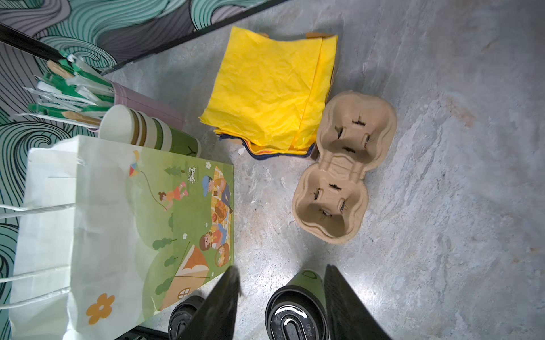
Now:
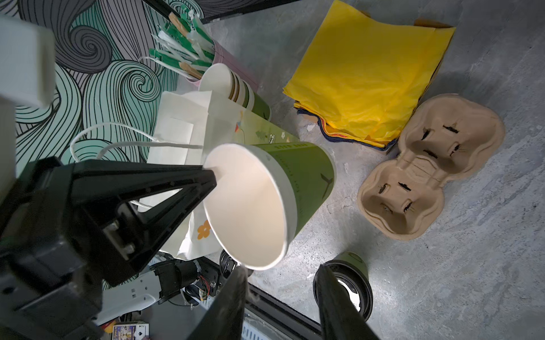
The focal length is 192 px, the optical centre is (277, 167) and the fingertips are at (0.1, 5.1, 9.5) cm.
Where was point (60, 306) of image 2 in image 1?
out of view
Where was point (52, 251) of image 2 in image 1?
out of view
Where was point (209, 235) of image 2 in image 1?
[113, 311]
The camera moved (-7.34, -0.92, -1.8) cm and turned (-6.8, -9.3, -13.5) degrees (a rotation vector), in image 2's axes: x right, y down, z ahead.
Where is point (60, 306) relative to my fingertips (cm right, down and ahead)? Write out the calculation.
Same point in image 1: out of view, so can't triangulate
Estimated depth ≈ 8.6 cm
Right of the camera ≈ -9.8 cm
Down from the camera ≈ 5.8 cm
From the fingertips = (right, down, depth) − fingertips = (-9.8, 5.8, 8.6) − (0.1, 5.1, 9.5) = (-9.9, 0.7, -0.9) cm
Between the fingers? no
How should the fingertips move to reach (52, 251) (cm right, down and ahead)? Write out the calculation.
Same point in image 1: out of view, so can't triangulate
Estimated depth ≈ 7.6 cm
Right of the camera ≈ -9.0 cm
Down from the camera ≈ 3.1 cm
From the fingertips = (right, down, depth) − fingertips = (-9.0, 3.1, 7.6) − (0.1, 5.1, 9.5) = (-9.1, -2.0, -1.9) cm
Between the fingers? no
